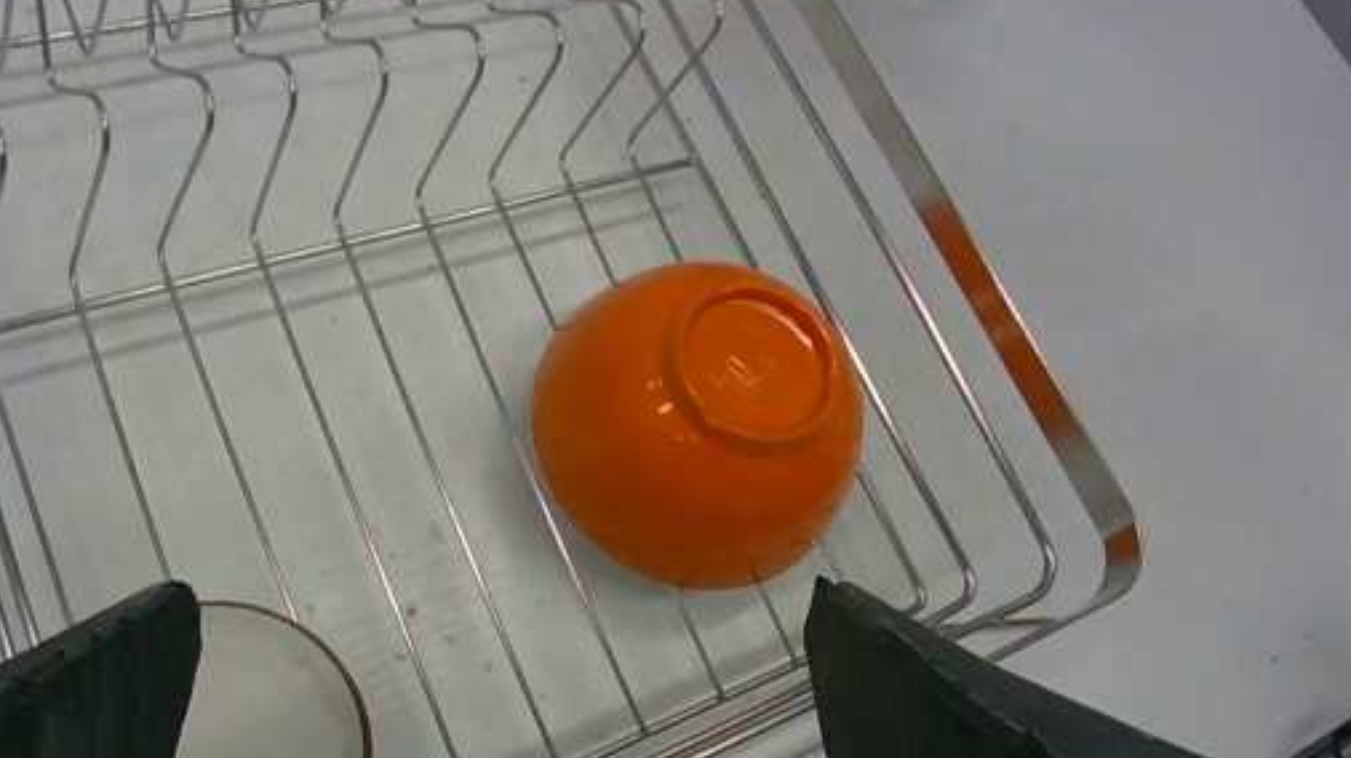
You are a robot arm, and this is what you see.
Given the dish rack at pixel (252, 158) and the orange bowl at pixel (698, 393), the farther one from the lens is the dish rack.
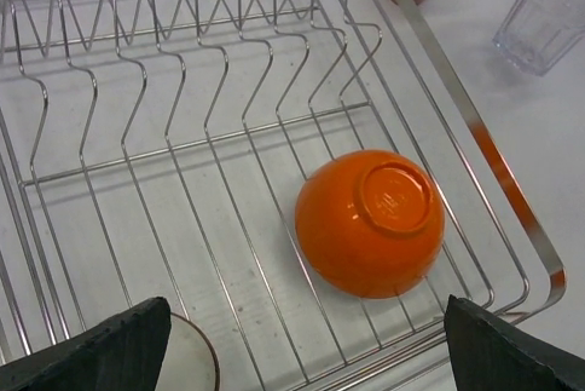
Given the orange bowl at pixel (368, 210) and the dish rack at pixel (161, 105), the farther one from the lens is the dish rack.
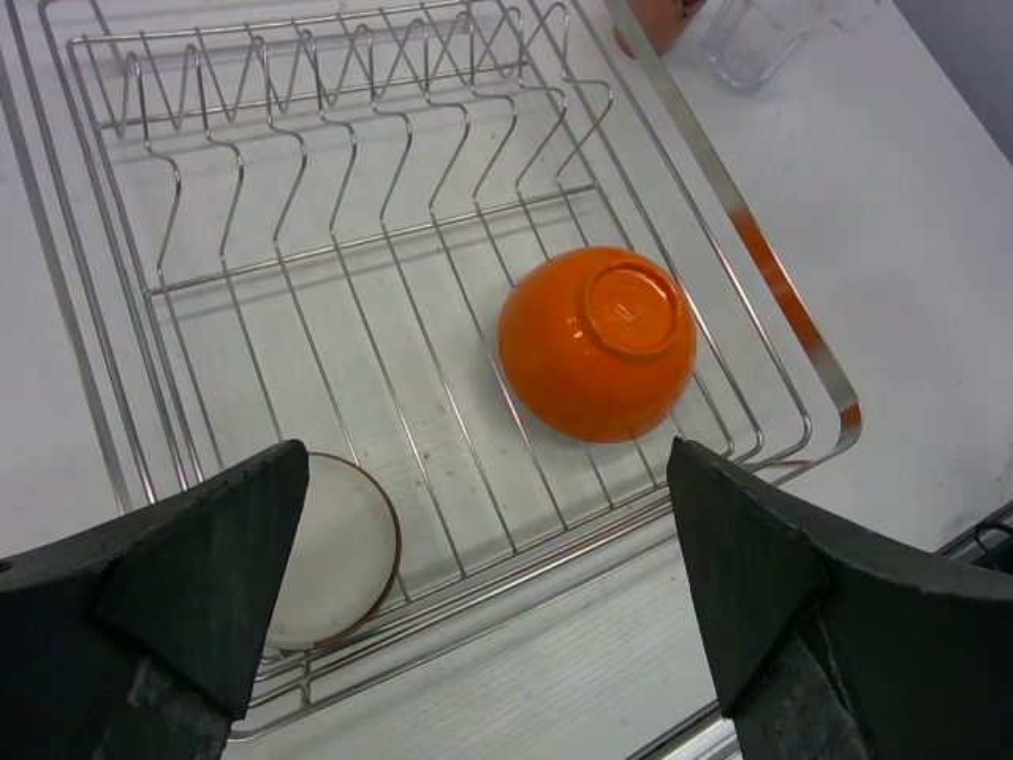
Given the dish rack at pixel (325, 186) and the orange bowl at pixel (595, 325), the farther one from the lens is the dish rack.
